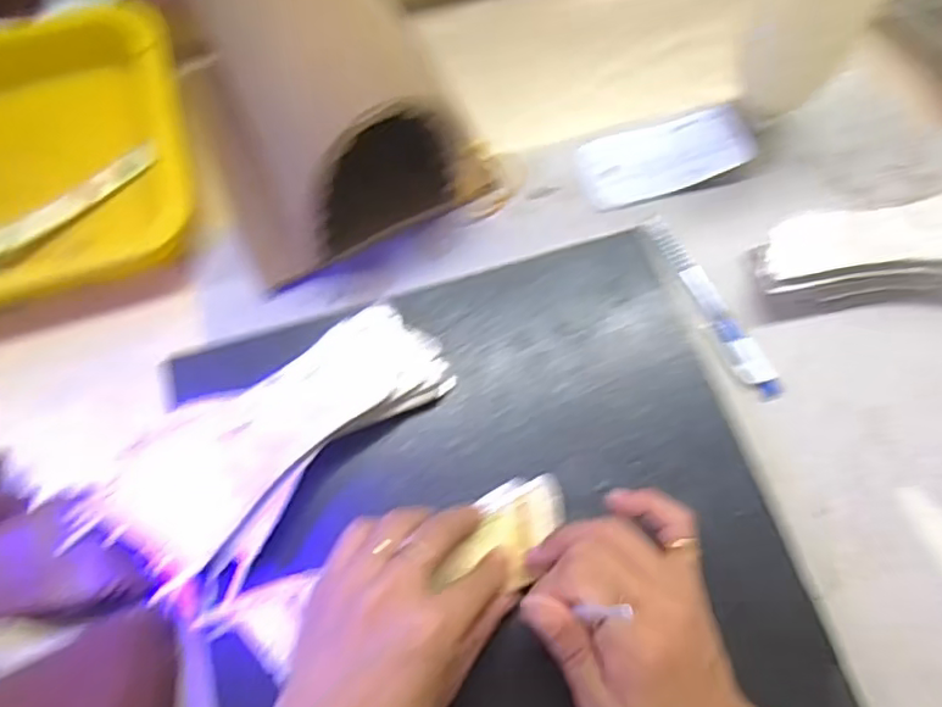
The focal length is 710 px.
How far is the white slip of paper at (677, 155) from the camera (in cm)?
47.3
